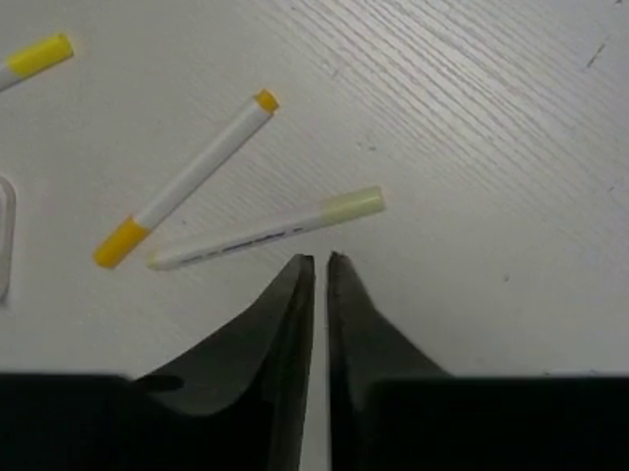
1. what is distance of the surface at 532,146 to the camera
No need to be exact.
About 29 centimetres
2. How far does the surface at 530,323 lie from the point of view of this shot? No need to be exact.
About 30 centimetres
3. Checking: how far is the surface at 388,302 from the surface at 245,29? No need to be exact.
About 15 centimetres
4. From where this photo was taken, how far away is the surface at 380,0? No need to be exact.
About 29 centimetres
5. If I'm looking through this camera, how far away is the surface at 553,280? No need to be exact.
About 30 centimetres
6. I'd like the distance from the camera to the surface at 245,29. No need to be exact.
About 31 centimetres
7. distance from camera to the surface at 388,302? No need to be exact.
About 31 centimetres
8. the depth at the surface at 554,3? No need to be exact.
About 28 centimetres
